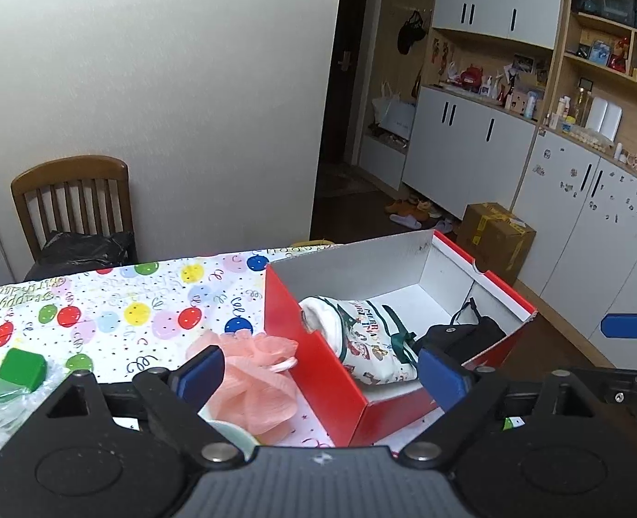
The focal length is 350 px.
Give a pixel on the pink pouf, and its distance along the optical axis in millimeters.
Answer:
(258,383), 285 millimeters

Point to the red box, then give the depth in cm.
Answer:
(325, 376), 30.8 cm

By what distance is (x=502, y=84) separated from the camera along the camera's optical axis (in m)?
1.966

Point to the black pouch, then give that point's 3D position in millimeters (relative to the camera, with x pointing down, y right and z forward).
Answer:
[460,334], at (98, 186, 421)

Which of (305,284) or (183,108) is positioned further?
(183,108)

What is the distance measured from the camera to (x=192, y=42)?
2.924 feet

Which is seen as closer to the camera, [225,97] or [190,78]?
[190,78]

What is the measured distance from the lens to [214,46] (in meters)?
0.930

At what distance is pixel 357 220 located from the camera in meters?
2.432

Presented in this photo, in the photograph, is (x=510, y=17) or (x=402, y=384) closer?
(x=402, y=384)

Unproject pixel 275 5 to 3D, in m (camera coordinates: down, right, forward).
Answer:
(-0.850, -0.145, 0.929)

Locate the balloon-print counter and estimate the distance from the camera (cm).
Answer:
(108, 311), 43.4 cm

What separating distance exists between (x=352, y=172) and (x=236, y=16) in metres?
2.302

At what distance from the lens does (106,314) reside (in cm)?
42.7

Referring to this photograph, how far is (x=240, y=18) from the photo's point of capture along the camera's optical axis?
2.988 ft

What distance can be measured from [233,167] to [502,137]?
1.565 metres

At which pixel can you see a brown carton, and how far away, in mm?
(494, 237), 1671 mm

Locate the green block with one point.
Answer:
(20, 371)

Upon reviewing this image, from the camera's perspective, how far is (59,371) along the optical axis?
1.065 ft

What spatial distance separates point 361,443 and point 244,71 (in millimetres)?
1126

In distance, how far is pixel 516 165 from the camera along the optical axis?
68.21 inches

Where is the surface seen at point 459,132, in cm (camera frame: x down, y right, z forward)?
(-84.4, 93.1, 206.0)

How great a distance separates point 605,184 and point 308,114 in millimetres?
1472
